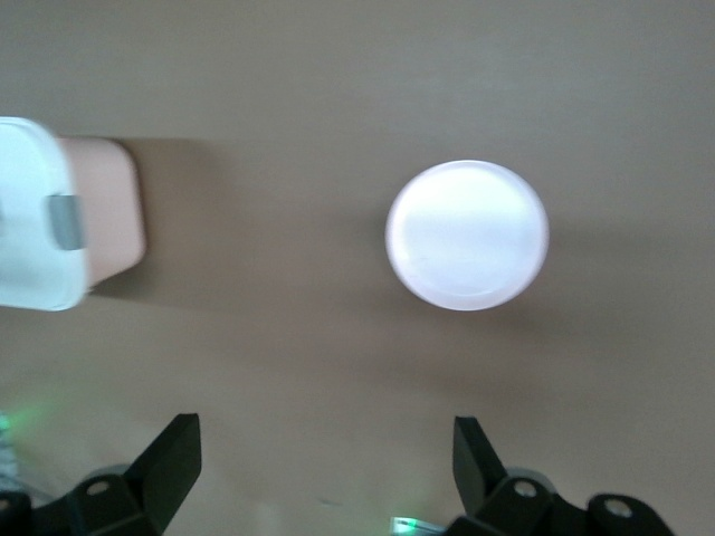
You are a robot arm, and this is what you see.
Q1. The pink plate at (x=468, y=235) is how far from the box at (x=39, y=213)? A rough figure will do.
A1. roughly 523 mm

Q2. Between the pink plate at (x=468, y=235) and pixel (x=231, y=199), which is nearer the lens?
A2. the pink plate at (x=468, y=235)

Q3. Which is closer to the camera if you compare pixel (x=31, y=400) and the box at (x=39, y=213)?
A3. the box at (x=39, y=213)

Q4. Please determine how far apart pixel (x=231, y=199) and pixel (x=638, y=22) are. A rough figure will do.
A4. roughly 520 mm

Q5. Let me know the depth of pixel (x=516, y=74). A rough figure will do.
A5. roughly 476 mm

